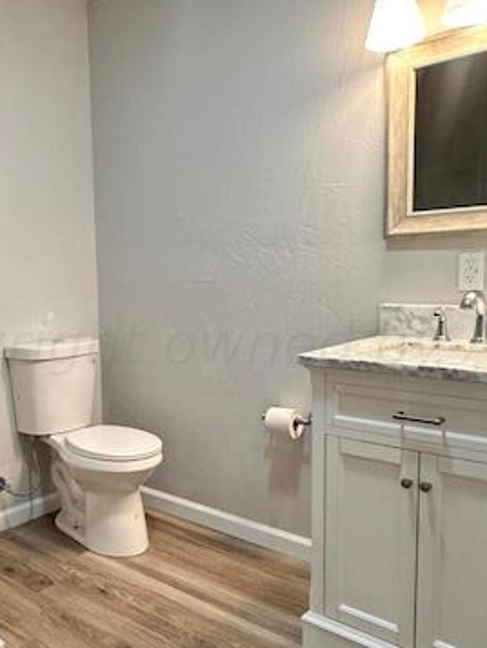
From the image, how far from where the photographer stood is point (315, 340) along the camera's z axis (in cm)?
220

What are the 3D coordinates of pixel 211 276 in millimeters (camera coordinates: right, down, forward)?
(-152, -182, 2419)

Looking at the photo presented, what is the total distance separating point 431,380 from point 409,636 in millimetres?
664

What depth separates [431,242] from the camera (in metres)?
1.98

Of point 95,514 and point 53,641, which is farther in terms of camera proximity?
point 95,514

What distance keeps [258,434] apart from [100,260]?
43.3 inches

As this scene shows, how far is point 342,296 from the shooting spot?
2.14 metres

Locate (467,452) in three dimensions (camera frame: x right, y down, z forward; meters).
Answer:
(0.49, 0.30, 1.51)

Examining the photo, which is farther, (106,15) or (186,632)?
(106,15)

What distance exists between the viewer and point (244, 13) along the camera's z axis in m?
2.26

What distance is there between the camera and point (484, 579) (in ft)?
4.98

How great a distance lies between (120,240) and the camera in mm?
2672

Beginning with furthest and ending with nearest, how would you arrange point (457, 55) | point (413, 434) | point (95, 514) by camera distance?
point (95, 514), point (457, 55), point (413, 434)

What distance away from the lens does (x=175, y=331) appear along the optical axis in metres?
2.55

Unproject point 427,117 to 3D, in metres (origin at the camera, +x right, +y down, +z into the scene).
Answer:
(0.51, -0.61, 1.97)

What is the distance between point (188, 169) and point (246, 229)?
371 millimetres

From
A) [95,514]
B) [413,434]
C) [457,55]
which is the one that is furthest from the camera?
[95,514]

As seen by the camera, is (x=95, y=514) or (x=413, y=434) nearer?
(x=413, y=434)

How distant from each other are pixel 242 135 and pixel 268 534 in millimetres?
1527

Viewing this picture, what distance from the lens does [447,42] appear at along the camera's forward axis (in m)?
1.91

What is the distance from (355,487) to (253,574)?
2.47 ft

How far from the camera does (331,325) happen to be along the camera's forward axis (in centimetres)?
217

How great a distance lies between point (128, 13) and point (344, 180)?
4.12 feet
